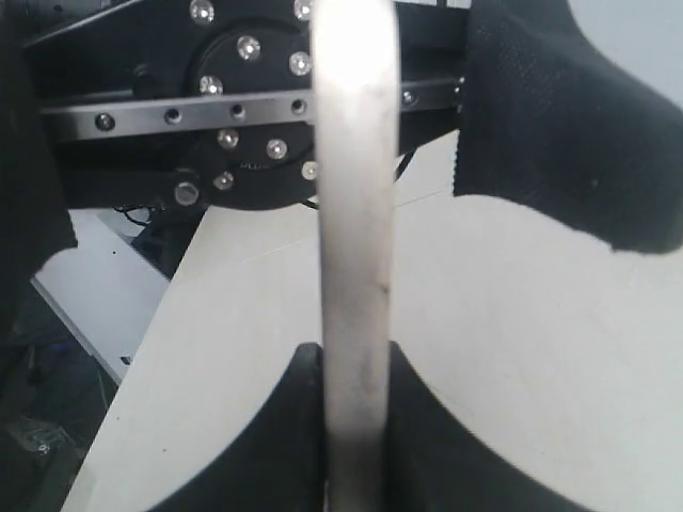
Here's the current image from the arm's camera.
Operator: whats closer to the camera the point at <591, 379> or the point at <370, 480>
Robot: point at <370, 480>
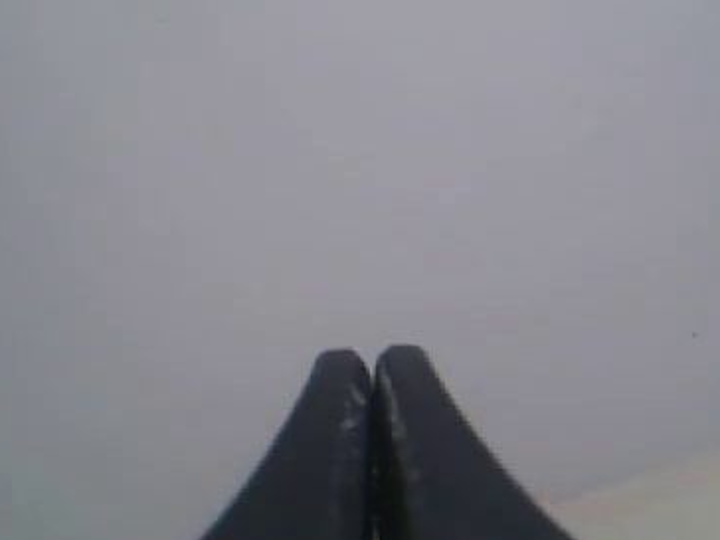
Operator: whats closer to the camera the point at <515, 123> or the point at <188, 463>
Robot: point at <515, 123>
